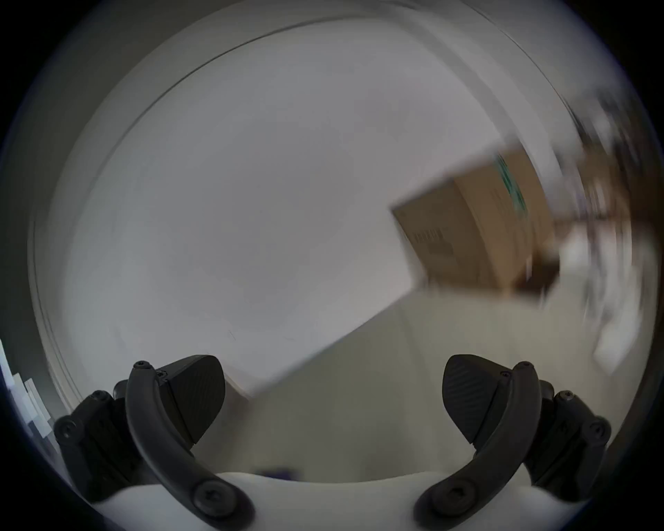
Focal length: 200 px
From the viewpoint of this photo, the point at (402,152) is 104.8 cm away.
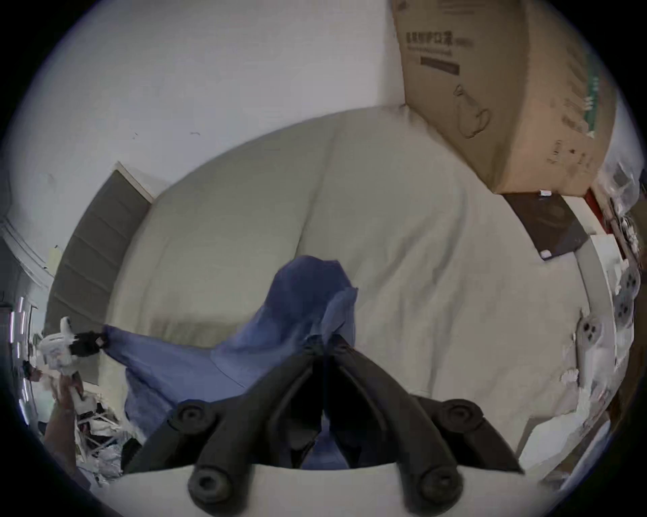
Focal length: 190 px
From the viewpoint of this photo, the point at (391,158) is 38.2 cm away.
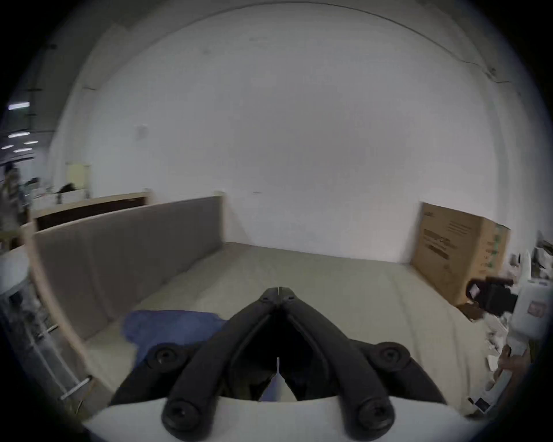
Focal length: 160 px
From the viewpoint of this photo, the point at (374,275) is 84.1 cm away.
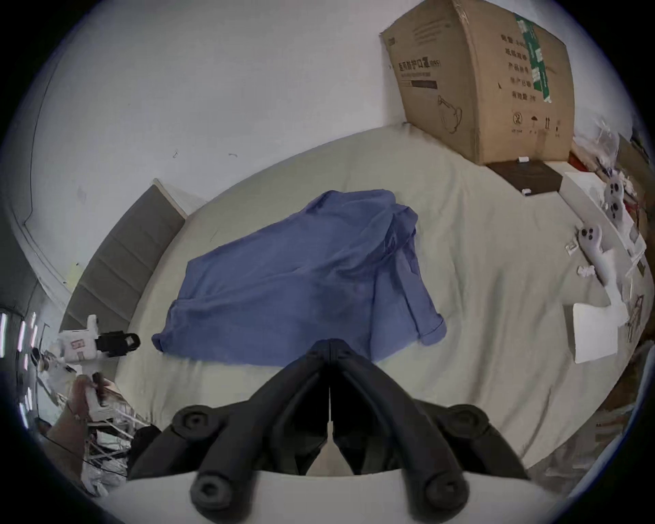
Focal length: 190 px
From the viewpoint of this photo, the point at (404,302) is 24.3 cm away.
